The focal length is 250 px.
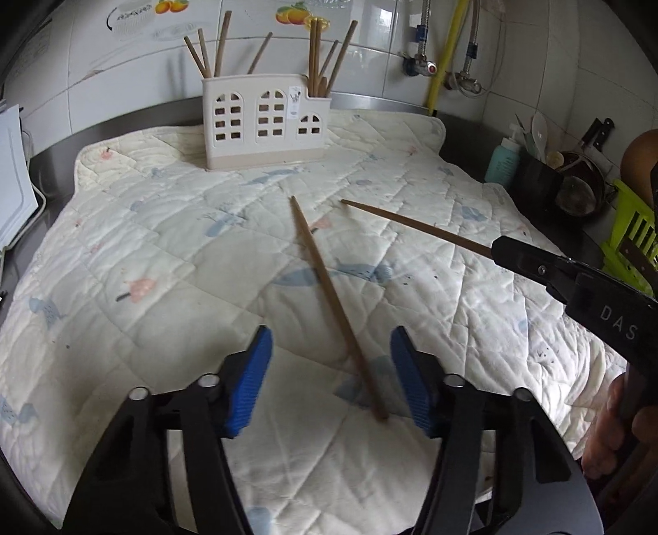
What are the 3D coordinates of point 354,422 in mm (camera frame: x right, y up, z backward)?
(12, -82, -115)

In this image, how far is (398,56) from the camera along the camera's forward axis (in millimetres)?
378

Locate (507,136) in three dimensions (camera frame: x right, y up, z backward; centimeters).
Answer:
(44.5, 32.7, -46.4)

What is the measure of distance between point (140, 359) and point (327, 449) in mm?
124

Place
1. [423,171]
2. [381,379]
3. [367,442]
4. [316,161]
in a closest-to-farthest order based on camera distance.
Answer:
1. [367,442]
2. [381,379]
3. [316,161]
4. [423,171]

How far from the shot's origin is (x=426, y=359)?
8.7cm

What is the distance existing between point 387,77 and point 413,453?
1.913 feet

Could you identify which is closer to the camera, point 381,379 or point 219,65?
point 381,379

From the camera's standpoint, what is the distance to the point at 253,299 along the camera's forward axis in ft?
0.552

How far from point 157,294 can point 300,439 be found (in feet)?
0.466

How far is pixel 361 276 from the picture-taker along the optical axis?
0.198 meters

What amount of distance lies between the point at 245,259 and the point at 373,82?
45.4 cm

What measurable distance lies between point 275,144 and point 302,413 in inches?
13.70

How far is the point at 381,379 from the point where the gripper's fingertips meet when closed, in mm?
42

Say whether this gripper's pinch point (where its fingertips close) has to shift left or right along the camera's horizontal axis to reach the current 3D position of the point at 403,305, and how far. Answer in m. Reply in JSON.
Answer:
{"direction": "right", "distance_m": 0.053}

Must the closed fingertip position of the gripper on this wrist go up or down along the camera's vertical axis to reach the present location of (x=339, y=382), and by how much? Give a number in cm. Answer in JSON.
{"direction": "down", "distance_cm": 3.0}

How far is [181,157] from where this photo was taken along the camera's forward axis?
35.9 centimetres

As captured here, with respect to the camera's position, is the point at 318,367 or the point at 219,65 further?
the point at 219,65

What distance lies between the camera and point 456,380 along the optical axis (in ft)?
0.236

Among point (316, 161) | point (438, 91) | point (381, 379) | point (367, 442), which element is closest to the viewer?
point (367, 442)

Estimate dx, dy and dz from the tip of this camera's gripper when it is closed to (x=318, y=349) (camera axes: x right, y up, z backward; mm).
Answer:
(-7, -15, -17)

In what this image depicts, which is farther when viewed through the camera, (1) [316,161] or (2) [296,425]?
(1) [316,161]

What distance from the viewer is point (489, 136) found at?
51.7cm

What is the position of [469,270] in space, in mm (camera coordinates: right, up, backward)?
(132, -5, -218)

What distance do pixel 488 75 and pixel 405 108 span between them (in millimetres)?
315

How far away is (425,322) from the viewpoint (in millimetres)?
169

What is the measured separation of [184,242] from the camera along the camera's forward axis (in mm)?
204
